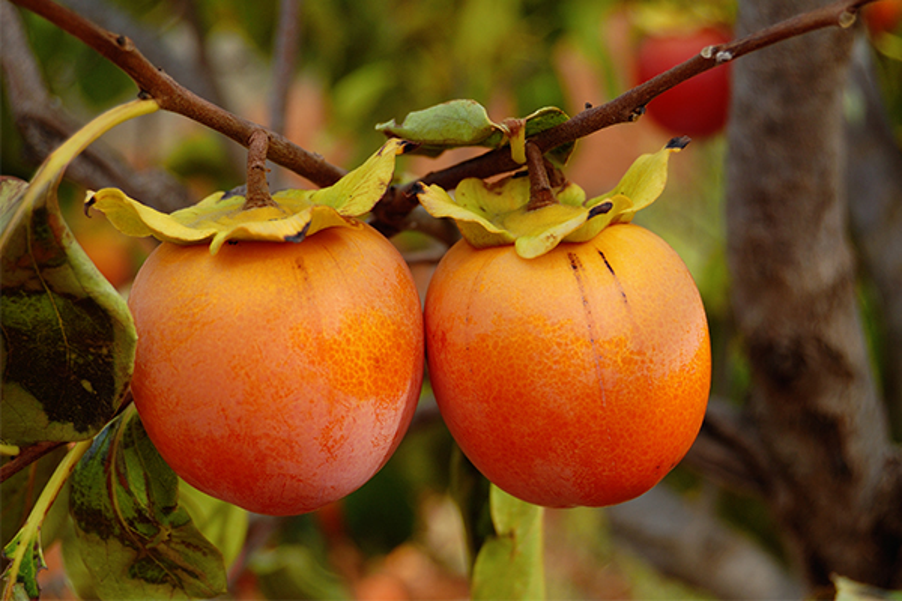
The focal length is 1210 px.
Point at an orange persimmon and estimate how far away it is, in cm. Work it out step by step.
Position in the image: (277, 365)
Edge pixels: (136, 395), (421, 332)
Apparent span = √((421 - 136)² + (395 - 332)²) = 292 px
Physical span ≈ 7.1 cm
Distance = focal length · physical span / apparent span = 1210 · 7.1 / 292 = 29.4 cm
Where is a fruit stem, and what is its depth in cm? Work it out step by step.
Position in the image: (257, 172)
Edge pixels: (257, 208), (259, 129)
Apparent span = √((259 - 257)² + (208 - 129)²) = 79 px
Physical span ≈ 2.0 cm
Distance = focal length · physical span / apparent span = 1210 · 2.0 / 79 = 30.6 cm
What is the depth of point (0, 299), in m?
0.287
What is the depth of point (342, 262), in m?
0.302
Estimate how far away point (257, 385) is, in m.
0.290
